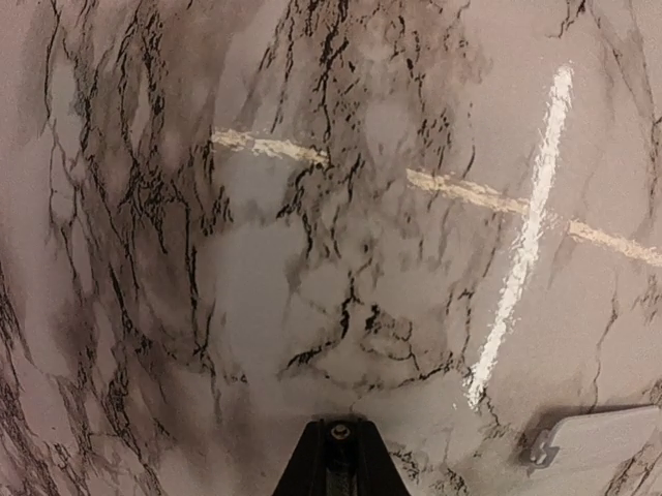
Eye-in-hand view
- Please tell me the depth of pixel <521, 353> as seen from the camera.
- 8.4 cm
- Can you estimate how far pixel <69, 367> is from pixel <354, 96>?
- 13.4 cm
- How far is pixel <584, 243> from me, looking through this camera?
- 7.6 cm
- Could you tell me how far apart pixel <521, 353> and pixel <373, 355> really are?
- 4.1 cm
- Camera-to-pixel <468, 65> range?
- 6.9 cm
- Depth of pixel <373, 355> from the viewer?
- 8.7 cm
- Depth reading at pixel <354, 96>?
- 7.3 cm
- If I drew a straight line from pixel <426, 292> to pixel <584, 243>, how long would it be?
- 4.5 cm
